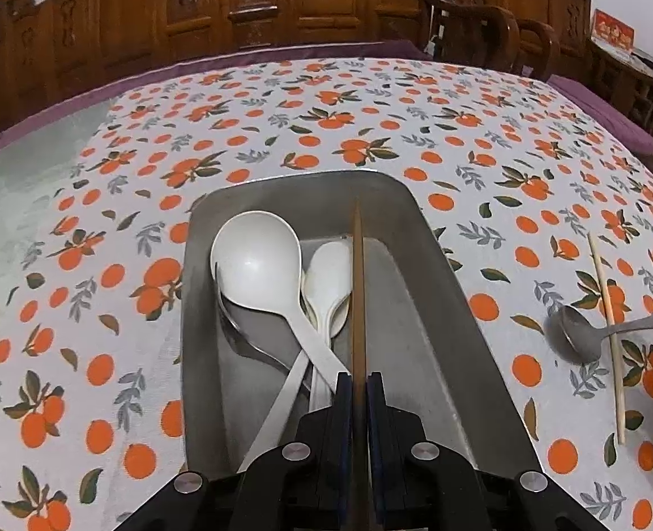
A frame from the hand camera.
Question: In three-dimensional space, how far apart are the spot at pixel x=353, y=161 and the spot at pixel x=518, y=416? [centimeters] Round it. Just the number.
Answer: 25

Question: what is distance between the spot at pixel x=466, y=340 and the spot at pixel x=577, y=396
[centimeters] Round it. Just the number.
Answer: 10

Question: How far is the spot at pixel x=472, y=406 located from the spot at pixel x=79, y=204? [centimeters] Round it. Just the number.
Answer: 37

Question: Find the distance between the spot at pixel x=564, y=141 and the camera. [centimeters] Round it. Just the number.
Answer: 38

